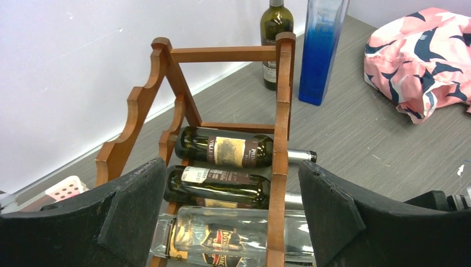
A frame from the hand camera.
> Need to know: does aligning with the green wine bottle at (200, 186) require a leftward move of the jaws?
yes
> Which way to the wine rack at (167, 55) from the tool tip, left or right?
left
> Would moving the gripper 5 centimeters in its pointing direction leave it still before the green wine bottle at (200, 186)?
yes
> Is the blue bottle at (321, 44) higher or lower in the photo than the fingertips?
higher
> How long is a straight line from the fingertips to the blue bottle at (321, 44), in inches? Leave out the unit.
16.5
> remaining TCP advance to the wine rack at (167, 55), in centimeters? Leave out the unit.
27.9
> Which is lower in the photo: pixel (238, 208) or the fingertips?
pixel (238, 208)
